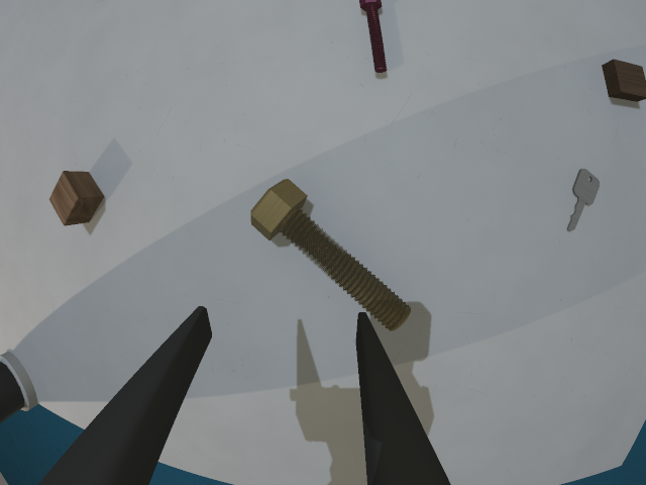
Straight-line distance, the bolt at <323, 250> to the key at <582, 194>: 18.4 cm.
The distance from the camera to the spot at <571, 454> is 20.2 cm.
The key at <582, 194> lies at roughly 17.3 cm from the camera.
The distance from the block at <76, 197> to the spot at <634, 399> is 52.5 cm.
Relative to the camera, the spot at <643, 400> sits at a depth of 18.4 cm.
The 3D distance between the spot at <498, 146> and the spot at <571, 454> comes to 29.7 cm.
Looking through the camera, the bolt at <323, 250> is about 18.5 cm away.
